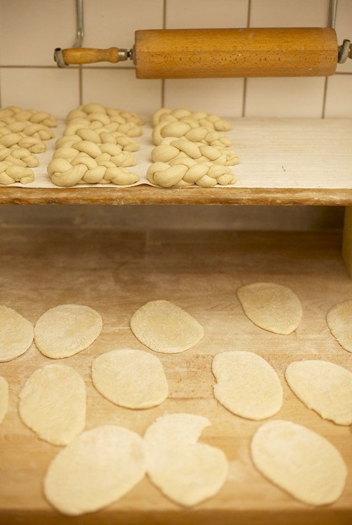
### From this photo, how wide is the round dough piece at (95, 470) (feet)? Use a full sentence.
The width across the round dough piece at (95, 470) works out to 0.3 feet.

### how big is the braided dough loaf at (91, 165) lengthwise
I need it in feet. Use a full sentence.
The actual length of the braided dough loaf at (91, 165) is close to 0.5 feet.

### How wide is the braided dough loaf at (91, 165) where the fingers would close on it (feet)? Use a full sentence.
The braided dough loaf at (91, 165) is roughly 0.2 feet across.

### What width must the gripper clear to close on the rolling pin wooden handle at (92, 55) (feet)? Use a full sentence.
The span of the rolling pin wooden handle at (92, 55) from edge to edge is 0.1 feet.

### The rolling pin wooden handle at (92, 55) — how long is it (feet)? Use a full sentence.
Measured end to end, the rolling pin wooden handle at (92, 55) is approximately 0.4 feet.

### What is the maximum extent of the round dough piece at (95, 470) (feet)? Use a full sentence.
The longest measurement of the round dough piece at (95, 470) is around 0.5 feet.

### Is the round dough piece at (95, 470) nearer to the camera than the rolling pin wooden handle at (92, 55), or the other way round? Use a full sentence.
Of the rolling pin wooden handle at (92, 55) and the round dough piece at (95, 470), the lower depth value goes to the round dough piece.

